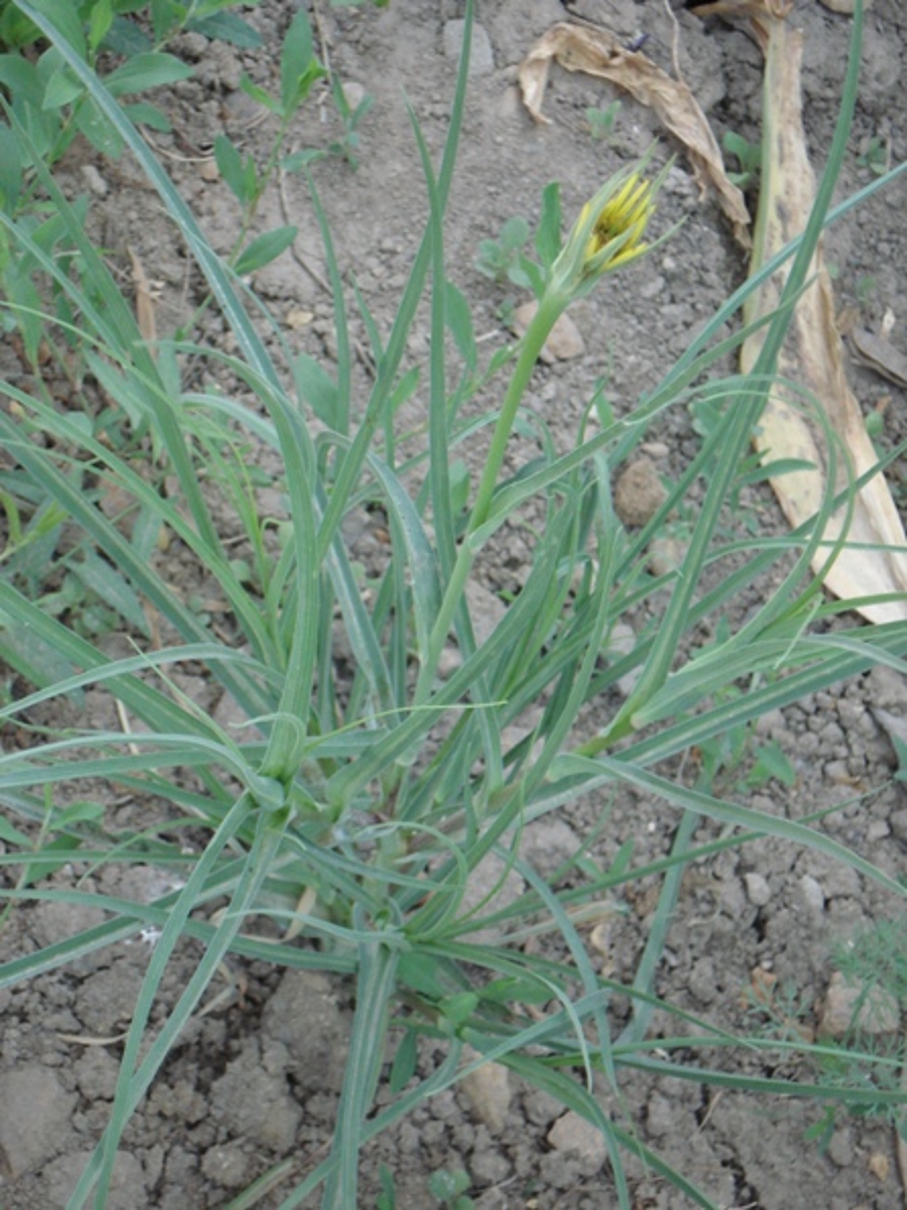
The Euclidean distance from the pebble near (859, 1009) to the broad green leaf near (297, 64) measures 15.7in.
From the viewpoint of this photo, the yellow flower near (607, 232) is 19.9in away.
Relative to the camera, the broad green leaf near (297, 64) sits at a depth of 29.6in.
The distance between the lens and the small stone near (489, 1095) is 27.5in.
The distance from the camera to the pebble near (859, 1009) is 28.1in.
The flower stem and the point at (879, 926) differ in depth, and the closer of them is the flower stem.
